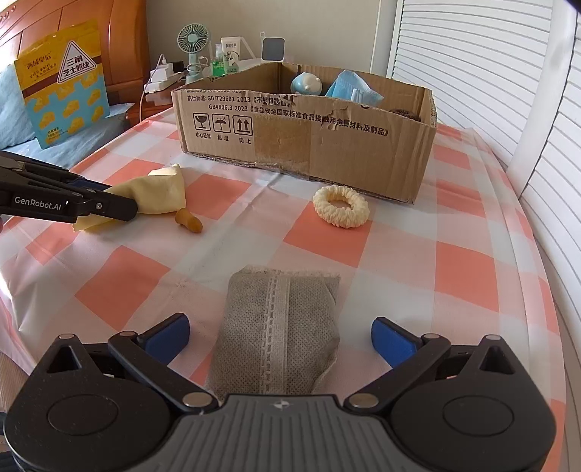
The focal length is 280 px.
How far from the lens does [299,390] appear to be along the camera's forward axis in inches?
4.49

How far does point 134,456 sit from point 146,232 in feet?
0.611

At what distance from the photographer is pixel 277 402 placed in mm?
60

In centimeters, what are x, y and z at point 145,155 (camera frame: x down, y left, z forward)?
(-9.9, 17.2, 29.6)

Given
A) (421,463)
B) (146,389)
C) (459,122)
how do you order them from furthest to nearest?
(459,122) → (146,389) → (421,463)

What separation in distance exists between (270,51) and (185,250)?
28.71 inches

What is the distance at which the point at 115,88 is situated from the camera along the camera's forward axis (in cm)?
69.2

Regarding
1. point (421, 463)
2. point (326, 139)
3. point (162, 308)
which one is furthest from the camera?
point (326, 139)

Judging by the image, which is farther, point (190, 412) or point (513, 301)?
point (513, 301)

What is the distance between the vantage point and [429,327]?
14.8 cm

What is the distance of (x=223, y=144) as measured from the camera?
0.264 meters

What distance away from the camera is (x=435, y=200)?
245 millimetres

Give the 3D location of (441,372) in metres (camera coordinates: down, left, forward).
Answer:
(0.049, -0.056, 0.083)

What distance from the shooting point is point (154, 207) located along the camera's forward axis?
0.207 metres

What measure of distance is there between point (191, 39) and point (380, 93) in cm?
63.8

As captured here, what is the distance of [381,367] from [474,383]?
76 millimetres

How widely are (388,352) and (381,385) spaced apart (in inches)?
2.24

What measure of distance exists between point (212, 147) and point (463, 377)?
0.278 metres

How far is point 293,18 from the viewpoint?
2.541 feet

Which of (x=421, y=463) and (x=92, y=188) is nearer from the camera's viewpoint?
(x=421, y=463)

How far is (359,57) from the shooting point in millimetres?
873

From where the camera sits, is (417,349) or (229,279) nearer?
(417,349)

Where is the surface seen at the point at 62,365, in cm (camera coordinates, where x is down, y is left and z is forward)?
(4.3, 7.8, 6.5)
